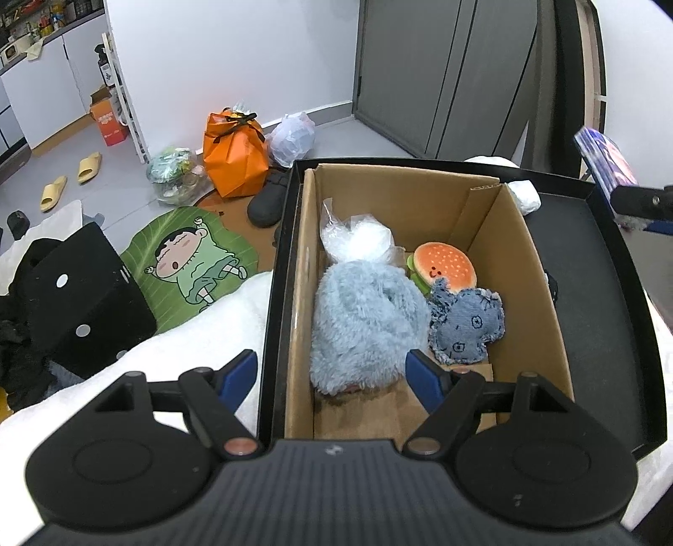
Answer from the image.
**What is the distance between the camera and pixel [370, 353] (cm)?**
Looks like 17.4 cm.

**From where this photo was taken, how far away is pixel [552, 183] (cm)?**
I'd estimate 32.3 cm.

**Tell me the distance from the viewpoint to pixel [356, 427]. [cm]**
Somewhere near 20.5 cm.

